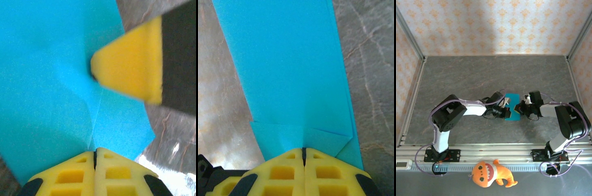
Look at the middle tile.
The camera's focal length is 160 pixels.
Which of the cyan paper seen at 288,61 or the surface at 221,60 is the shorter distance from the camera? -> cyan paper seen at 288,61
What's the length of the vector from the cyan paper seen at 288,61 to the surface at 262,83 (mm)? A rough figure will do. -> 38
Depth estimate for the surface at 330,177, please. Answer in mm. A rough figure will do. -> 72
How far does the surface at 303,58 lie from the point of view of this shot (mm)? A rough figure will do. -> 73
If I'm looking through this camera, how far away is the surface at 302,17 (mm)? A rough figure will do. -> 66
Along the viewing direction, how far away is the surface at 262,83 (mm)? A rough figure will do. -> 113
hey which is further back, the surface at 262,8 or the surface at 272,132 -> surface at 272,132
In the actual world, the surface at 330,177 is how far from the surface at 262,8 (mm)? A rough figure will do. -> 92
